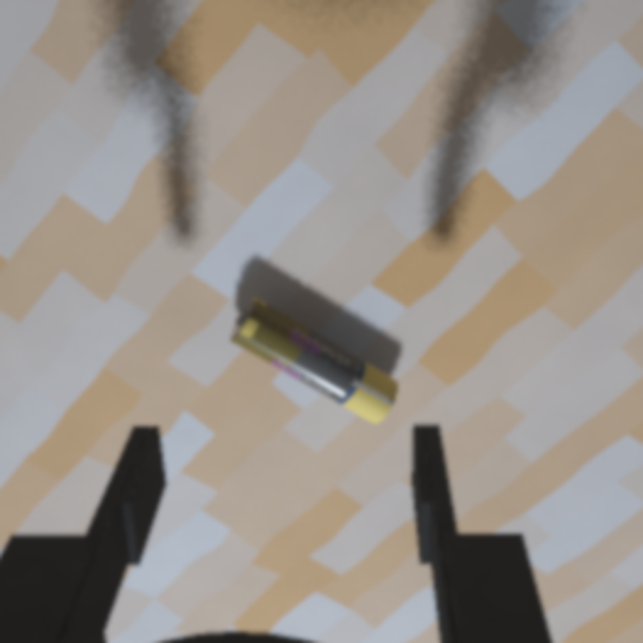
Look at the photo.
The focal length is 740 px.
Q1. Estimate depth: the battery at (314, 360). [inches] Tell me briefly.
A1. In camera coordinates, the battery at (314, 360) has a depth of 8.3 inches.

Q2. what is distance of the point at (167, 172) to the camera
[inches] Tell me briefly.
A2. The range from the camera to the point at (167, 172) is 7.8 inches.

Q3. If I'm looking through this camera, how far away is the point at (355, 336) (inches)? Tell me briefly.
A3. The point at (355, 336) sits 8.7 inches from the camera.

